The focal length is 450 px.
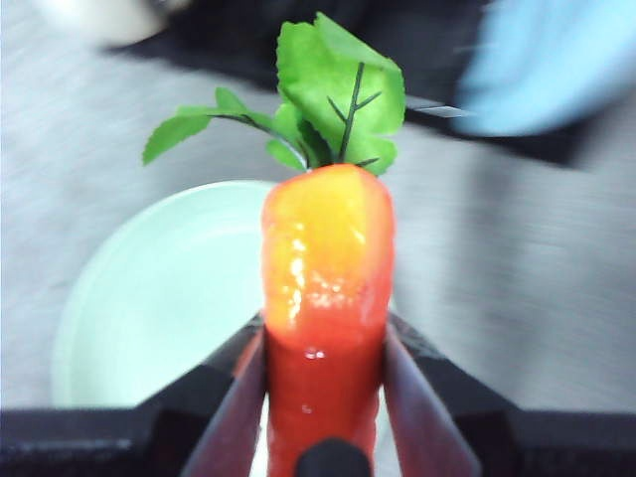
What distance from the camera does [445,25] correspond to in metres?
0.314

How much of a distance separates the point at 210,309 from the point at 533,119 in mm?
213

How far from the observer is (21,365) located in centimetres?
30.8

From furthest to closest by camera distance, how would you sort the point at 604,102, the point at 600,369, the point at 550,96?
the point at 604,102 → the point at 600,369 → the point at 550,96

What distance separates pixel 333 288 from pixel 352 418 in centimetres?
3.3

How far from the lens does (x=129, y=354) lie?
29.2cm

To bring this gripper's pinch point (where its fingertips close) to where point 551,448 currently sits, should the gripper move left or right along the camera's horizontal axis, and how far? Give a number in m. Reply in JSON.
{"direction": "right", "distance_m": 0.028}

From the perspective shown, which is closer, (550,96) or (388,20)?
(550,96)

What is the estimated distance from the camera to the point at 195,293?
0.296m

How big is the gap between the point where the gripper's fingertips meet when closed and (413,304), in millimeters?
137

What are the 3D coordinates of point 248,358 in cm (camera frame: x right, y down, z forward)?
(-1.7, 2.7, 10.2)

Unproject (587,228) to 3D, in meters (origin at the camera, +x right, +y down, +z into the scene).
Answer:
(0.146, -0.005, 0.252)

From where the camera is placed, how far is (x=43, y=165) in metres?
0.372

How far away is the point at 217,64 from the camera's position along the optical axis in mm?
346

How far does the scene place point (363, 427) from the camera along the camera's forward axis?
115mm

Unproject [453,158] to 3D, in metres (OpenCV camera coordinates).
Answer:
(0.082, -0.051, 0.289)

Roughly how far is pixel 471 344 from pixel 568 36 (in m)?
0.154

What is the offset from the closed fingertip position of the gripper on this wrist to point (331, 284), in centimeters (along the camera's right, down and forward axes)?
(0.1, -1.4, -2.6)

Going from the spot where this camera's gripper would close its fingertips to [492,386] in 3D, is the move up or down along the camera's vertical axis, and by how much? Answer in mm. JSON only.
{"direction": "down", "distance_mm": 51}

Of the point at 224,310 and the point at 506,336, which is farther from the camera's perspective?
the point at 224,310

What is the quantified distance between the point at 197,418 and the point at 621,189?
0.267m

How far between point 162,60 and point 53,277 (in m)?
0.198

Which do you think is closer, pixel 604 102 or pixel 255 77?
pixel 604 102

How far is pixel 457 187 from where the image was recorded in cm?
28.0

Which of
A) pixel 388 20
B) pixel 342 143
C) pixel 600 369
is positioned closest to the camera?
pixel 342 143

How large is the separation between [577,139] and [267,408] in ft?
0.807

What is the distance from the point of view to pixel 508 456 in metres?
0.065
